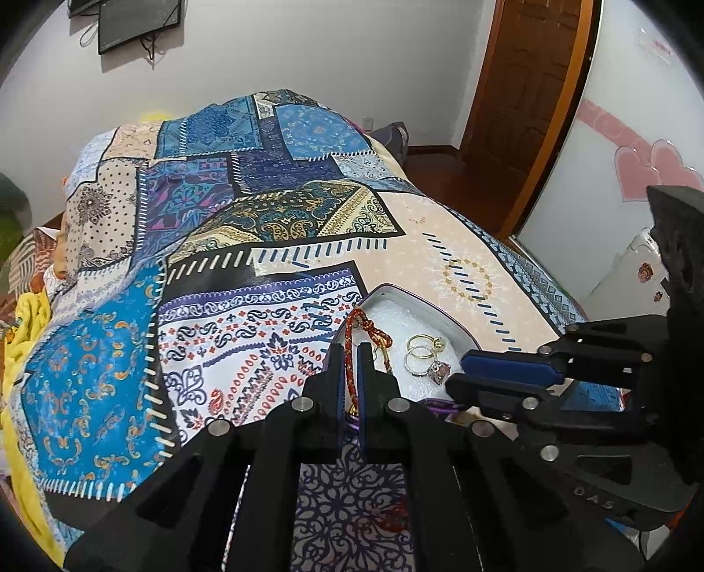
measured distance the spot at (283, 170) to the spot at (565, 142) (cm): 105.9
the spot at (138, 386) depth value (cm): 13.7
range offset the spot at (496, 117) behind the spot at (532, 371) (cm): 132.8
